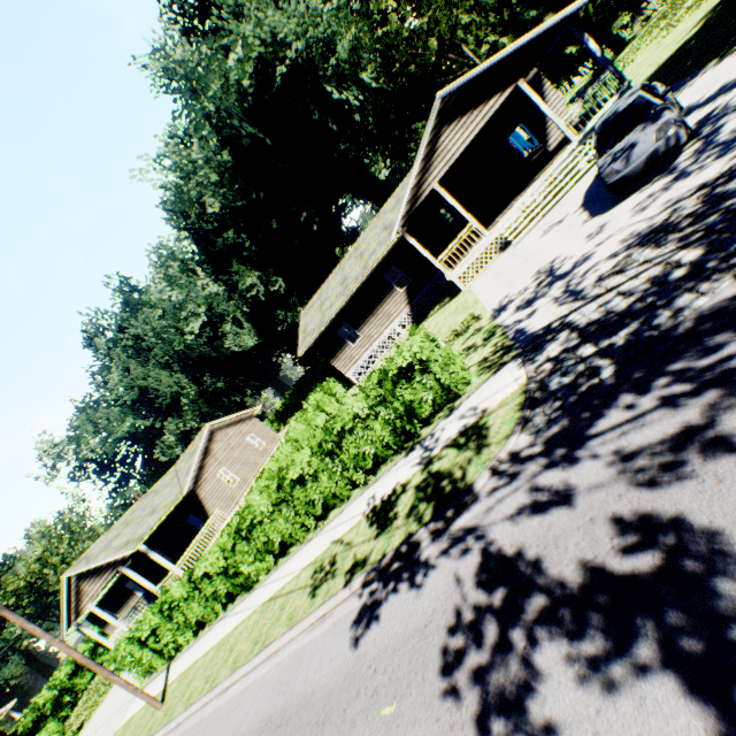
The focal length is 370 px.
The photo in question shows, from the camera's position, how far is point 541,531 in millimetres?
4809

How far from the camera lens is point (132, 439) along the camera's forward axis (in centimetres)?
7812

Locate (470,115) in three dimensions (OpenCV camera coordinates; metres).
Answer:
(4.46, -10.94, 15.95)

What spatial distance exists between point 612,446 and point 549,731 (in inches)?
123

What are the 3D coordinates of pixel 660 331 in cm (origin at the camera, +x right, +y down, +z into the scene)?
(437, -54, 550)

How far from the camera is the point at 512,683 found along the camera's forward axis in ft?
12.6

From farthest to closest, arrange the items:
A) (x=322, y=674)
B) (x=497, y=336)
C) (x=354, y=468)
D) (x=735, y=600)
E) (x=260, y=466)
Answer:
1. (x=260, y=466)
2. (x=354, y=468)
3. (x=497, y=336)
4. (x=322, y=674)
5. (x=735, y=600)

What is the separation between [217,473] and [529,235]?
83.4 ft

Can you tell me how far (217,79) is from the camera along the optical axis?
29.7 meters

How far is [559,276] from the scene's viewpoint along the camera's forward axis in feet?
33.0

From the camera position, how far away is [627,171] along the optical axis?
9.45 metres

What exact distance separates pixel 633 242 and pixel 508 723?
8.85 meters

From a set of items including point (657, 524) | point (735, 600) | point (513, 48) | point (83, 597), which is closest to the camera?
point (735, 600)

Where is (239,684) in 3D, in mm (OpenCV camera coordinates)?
(-3150, 7782, 9039)

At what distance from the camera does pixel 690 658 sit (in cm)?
286

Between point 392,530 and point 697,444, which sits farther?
point 392,530

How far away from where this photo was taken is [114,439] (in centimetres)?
6681

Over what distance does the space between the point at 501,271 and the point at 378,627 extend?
1341cm

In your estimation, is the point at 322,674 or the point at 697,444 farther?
the point at 322,674

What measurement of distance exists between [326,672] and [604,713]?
201 inches

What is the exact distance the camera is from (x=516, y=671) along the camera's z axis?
12.7 ft

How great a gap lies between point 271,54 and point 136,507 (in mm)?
34152

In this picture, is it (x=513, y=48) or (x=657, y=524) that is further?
(x=513, y=48)
